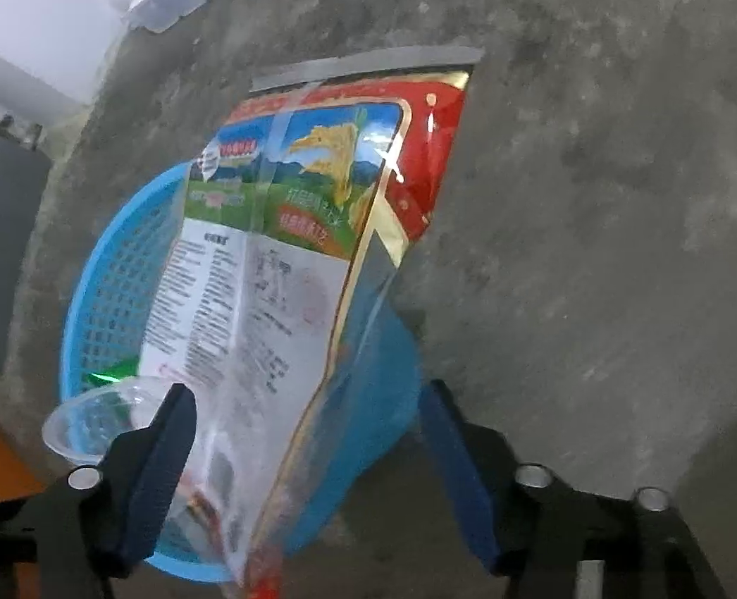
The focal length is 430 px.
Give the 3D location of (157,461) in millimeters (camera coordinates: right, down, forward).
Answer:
(-45, 36, 83)

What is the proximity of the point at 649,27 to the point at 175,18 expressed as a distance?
849mm

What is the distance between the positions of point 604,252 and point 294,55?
0.476 meters

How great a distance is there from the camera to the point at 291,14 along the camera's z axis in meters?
0.566

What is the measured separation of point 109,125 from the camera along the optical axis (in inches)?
28.37

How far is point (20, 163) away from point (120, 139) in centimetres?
33.5

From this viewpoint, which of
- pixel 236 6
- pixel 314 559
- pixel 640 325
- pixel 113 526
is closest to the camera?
pixel 113 526

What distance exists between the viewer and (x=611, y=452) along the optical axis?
1.013 ft

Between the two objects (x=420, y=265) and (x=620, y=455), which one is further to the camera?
(x=420, y=265)

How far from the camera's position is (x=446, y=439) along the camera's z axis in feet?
0.320

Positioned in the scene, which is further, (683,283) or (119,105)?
(119,105)

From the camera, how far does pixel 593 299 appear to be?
1.117 feet

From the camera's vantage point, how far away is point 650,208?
33.2cm

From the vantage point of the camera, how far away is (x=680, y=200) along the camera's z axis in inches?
12.59

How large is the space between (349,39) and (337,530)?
58.7cm

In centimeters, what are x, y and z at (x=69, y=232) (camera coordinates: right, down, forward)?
(-57.8, -12.9, 69.8)

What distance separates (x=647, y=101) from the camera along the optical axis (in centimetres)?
34.4
